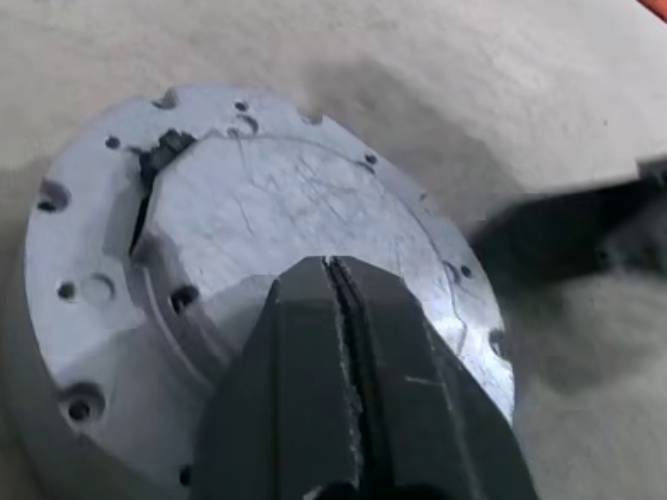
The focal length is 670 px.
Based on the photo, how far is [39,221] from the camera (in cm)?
9.8

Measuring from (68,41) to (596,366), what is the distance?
171 millimetres

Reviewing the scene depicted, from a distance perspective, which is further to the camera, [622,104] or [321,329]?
[622,104]

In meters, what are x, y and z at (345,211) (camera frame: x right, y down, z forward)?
(0.002, -0.007, 0.127)

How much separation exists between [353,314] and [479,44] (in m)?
0.238

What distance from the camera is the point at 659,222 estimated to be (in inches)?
5.82

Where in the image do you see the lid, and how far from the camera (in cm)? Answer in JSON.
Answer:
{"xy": [269, 239], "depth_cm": 11.1}

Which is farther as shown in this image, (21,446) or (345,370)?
(21,446)

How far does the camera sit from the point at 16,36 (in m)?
0.153

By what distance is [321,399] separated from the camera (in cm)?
6.6

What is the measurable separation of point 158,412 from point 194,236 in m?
0.028

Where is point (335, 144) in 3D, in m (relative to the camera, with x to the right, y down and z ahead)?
(0.000, -0.022, 0.140)

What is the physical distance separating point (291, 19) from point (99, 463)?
17.7 cm

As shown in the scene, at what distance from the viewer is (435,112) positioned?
0.239 metres

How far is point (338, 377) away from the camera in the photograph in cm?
6.8

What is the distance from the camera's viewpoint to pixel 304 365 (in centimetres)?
7.2

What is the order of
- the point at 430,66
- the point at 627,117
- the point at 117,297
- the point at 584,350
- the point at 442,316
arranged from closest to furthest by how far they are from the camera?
the point at 117,297 → the point at 442,316 → the point at 584,350 → the point at 430,66 → the point at 627,117

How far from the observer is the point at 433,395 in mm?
65
